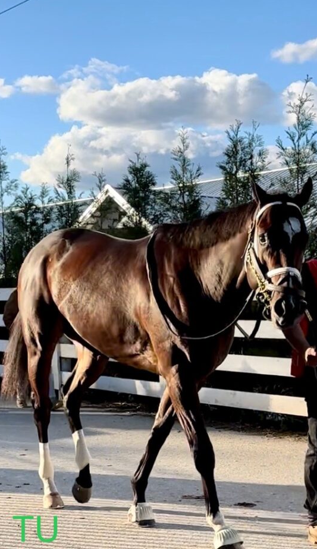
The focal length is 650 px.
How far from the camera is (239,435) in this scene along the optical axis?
6401mm

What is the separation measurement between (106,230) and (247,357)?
3.02m

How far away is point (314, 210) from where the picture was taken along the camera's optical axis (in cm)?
754

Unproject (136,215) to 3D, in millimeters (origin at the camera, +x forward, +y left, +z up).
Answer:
(8496, 288, 772)

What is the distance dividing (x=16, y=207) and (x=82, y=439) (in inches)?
245

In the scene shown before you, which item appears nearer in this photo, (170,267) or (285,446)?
(170,267)

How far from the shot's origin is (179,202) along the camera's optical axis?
8141 millimetres

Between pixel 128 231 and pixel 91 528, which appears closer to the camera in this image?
pixel 91 528

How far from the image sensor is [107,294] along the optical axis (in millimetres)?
4037

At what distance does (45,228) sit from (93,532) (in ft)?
21.5

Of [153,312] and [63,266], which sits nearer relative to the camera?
[153,312]

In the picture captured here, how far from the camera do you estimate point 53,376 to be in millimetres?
8750

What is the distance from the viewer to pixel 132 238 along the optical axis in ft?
26.5

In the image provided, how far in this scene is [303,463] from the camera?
17.3ft

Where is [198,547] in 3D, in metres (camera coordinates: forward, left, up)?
(3.47, -0.21, -1.46)

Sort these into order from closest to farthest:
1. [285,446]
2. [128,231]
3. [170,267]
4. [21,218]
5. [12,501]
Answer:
[170,267]
[12,501]
[285,446]
[128,231]
[21,218]

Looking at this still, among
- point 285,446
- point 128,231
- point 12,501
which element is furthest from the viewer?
point 128,231

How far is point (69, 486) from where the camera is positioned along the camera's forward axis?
4.74 meters

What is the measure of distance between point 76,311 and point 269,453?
2.46m

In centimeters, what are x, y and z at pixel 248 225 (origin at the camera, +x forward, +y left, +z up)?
(339, -47, 26)

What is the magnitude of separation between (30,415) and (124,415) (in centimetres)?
119

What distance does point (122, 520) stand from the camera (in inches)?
155

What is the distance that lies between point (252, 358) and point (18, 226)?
4.77 meters
